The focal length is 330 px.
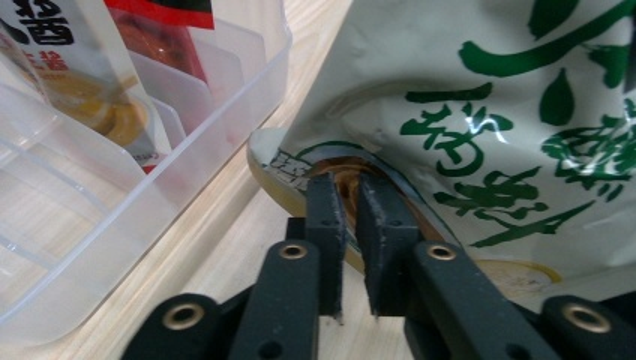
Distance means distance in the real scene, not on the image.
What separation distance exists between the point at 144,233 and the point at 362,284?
0.114 metres

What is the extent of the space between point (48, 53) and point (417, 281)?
0.153 metres

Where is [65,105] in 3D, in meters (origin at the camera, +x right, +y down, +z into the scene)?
(-0.112, -0.033, 0.144)

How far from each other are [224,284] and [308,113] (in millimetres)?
116

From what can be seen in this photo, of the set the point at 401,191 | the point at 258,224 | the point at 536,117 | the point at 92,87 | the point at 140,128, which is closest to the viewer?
the point at 536,117

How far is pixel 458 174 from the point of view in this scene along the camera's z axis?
91mm

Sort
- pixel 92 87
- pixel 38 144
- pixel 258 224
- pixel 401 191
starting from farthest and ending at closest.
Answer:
pixel 38 144 > pixel 258 224 > pixel 92 87 > pixel 401 191

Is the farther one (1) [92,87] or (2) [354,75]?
(1) [92,87]

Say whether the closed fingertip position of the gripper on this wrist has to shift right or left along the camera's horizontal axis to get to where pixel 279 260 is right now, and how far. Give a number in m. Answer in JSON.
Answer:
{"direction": "left", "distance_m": 0.018}

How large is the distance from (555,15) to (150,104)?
0.150 meters

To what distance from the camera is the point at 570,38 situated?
6.4cm

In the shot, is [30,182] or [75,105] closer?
[75,105]

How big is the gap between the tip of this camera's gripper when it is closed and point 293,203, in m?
0.030

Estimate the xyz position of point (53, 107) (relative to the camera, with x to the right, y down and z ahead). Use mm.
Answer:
(-119, -33, 146)

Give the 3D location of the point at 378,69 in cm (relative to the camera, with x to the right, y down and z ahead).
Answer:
(1.5, -2.7, 7.8)

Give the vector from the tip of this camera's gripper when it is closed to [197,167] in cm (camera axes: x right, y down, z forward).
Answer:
(-7.6, -1.3, 6.6)

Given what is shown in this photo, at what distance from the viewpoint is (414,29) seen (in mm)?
73

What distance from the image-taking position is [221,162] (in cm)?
20.4

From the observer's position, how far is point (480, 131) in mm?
80

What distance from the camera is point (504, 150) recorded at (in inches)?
3.00

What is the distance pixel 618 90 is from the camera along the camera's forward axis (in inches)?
2.57

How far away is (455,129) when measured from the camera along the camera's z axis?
0.086m

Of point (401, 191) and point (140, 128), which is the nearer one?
point (401, 191)

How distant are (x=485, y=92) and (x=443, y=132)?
0.61 inches

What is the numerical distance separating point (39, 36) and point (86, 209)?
106 millimetres

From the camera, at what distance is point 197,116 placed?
0.182 m

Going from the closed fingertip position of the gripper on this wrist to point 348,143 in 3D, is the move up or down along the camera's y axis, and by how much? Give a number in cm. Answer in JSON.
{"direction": "up", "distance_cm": 1.7}
